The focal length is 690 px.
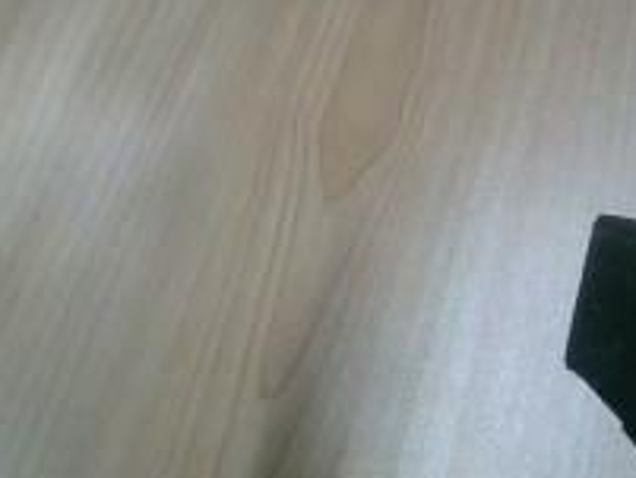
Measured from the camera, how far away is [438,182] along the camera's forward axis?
0.204 m

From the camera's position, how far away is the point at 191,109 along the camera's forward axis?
0.673 feet

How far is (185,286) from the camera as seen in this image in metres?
0.184

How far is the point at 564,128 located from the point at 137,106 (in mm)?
128

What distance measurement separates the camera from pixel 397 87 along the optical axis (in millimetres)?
215

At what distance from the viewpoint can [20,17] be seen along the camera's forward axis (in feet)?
0.696

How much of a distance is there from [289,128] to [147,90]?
0.046m

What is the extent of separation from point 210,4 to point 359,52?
51 mm

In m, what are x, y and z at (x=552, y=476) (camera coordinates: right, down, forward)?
(0.055, 0.057, 0.177)

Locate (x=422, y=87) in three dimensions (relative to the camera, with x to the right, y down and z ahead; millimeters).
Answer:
(31, -47, 216)

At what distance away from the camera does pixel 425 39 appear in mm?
223

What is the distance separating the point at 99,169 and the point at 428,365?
106 millimetres

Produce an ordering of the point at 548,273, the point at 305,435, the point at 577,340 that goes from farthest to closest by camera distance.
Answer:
the point at 548,273
the point at 305,435
the point at 577,340

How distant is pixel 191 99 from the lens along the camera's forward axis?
20.6 cm

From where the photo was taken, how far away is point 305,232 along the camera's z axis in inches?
7.63

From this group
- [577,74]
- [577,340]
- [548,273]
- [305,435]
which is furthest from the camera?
[577,74]

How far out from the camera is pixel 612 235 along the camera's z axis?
0.299 feet

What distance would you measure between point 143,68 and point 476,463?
0.480 ft

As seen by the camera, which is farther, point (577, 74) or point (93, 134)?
point (577, 74)

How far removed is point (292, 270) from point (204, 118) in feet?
0.180

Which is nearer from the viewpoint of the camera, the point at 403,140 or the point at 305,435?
the point at 305,435

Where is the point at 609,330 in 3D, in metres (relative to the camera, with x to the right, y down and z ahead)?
(0.036, 0.011, 0.093)

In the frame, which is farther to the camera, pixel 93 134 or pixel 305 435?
pixel 93 134
